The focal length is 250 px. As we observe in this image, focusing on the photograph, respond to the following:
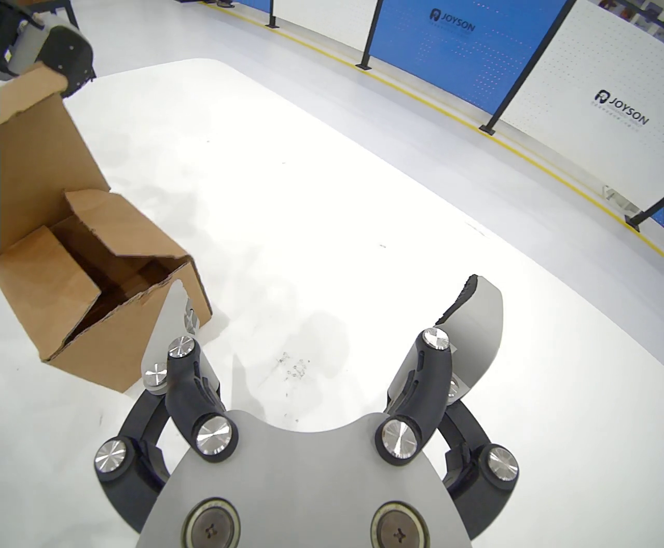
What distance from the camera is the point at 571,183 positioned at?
5.587ft

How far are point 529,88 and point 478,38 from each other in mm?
541

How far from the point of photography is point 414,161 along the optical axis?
153.5 centimetres

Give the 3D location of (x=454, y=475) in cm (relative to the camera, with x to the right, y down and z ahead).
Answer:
(4.4, 6.1, 7.2)

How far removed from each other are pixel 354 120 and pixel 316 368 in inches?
75.94

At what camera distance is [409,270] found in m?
0.272

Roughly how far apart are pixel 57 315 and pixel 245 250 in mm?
151

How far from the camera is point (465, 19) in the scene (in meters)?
1.642

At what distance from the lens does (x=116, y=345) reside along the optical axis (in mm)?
145

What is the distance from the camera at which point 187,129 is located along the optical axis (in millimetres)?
351

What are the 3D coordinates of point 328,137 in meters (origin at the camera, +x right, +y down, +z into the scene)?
(0.024, -0.218, 0.388)

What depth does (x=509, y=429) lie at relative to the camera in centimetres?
19.7

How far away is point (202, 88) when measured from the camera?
0.421 metres

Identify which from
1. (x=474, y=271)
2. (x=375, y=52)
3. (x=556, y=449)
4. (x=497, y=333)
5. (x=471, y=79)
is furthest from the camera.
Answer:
(x=375, y=52)

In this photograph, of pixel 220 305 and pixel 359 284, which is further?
pixel 359 284

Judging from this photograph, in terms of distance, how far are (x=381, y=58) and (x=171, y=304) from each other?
3.027 metres

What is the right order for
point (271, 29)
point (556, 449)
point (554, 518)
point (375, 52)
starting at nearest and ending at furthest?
1. point (554, 518)
2. point (556, 449)
3. point (375, 52)
4. point (271, 29)

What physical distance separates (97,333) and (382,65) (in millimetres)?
3033

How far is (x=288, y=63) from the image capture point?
208.5 centimetres

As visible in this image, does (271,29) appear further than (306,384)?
Yes

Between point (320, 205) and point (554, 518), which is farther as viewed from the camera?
point (320, 205)

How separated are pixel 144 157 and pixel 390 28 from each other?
278.9 centimetres

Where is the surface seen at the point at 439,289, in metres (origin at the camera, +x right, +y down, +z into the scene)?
(0.136, 0.018, 0.263)
